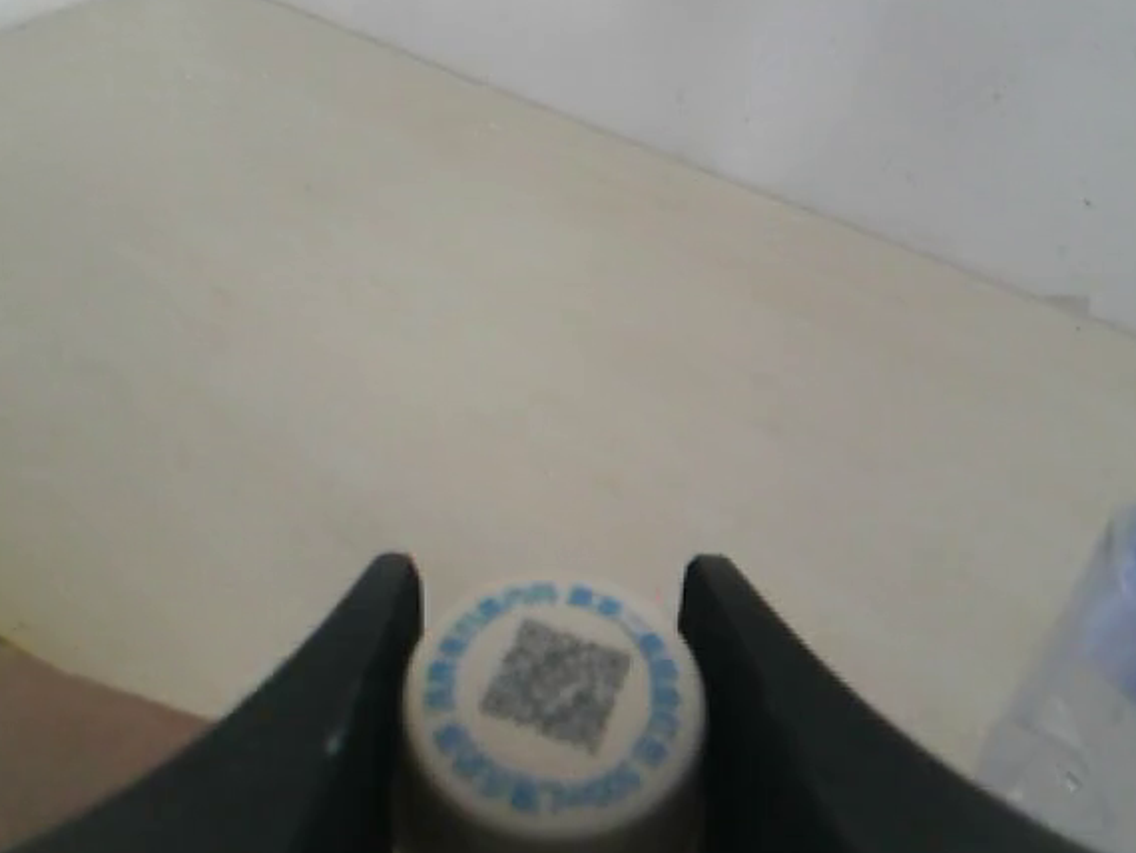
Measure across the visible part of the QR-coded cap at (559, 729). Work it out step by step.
True size ≈ 2.7 cm
Edges: (405, 729), (702, 729)
Apparent size = 702 - 405 = 297 px
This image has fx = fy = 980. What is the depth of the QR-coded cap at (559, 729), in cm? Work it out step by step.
Depth = focal length * true size / apparent size = 980 * 2.7 / 297 = 8.9 cm
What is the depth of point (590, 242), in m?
0.63
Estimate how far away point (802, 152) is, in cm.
63.6
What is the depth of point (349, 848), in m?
0.09
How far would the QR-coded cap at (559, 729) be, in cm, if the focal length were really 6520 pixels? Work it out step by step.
Depth = focal length * true size / apparent size = 6520 * 2.7 / 297 = 59.3 cm
